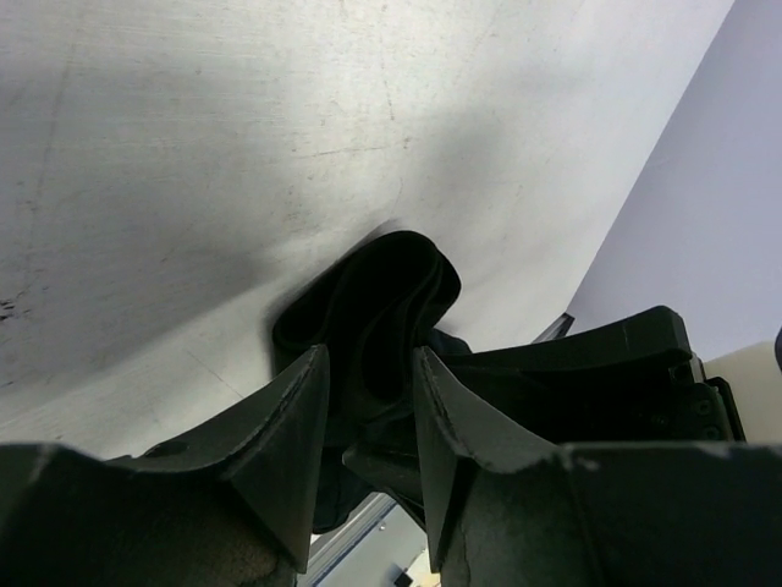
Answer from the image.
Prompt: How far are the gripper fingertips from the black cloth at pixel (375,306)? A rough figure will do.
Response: 2 inches.

